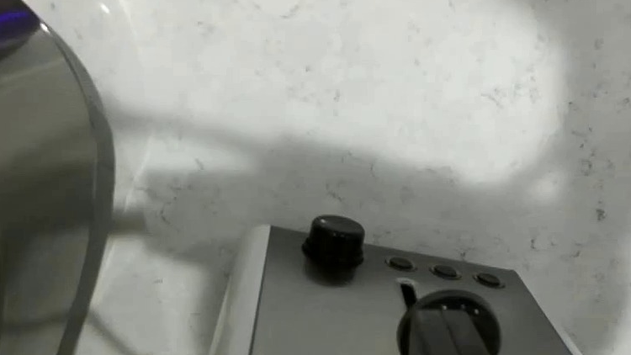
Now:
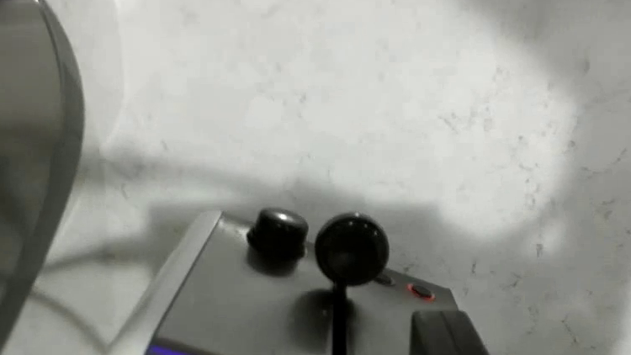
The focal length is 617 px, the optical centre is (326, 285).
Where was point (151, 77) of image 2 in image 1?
[177, 96]
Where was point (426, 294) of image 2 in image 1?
[494, 282]
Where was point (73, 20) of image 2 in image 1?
[89, 49]
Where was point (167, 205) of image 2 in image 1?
[209, 224]
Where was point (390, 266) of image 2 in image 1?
[445, 253]
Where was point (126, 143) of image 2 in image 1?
[159, 167]
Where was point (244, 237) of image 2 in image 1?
[299, 249]
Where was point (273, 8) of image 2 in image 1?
[295, 5]
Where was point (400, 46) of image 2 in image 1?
[433, 25]
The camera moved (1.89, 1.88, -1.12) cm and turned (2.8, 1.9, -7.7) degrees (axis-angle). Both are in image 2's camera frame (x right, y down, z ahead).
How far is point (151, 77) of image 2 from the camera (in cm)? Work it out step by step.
In image 1: (177, 96)
Lens distortion: small
Corrected for the turn = (177, 96) rotated by (-2.8, -1.9, 7.7) degrees = (182, 108)
Shift in x = 182 - 151 = 31 px
Pixels from centre = 182 - 326 = -144 px
Depth = (focal length · move right - pixels from centre · move ahead) / shift = (617 · 1.89 - (-144) · (-1.12)) / 31 = (1166.13 - 161.28) / 31 = 1004.85 / 31 = 32.4 cm
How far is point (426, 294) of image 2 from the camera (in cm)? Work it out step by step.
In image 1: (494, 282)
Lens distortion: small
Corrected for the turn = (494, 282) rotated by (-2.8, -1.9, 7.7) degrees = (469, 333)
Shift in x = 469 - 426 = 43 px
Pixels from centre = 469 - 326 = 143 px
Depth = (focal length · move right - pixels from centre · move ahead) / shift = (617 · 1.89 - 143 · (-1.12)) / 43 = (1166.13 - (-160.16)) / 43 = 1326.29 / 43 = 30.8 cm
